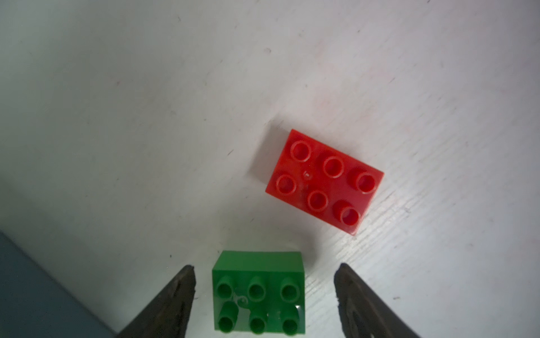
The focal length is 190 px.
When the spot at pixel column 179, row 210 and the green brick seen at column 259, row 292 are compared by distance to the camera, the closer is the green brick seen at column 259, row 292.
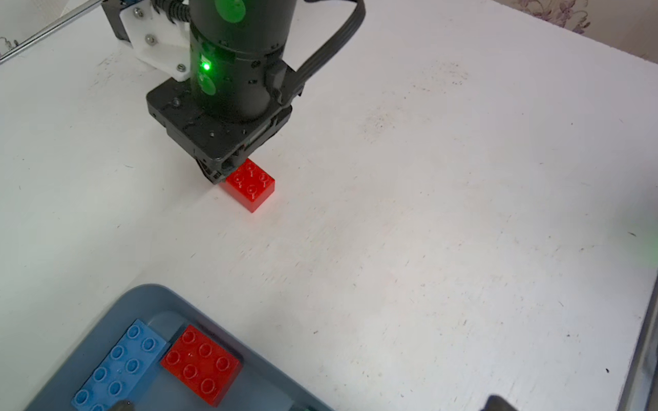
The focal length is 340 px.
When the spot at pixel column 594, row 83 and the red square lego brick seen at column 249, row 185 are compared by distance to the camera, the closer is the red square lego brick seen at column 249, row 185.
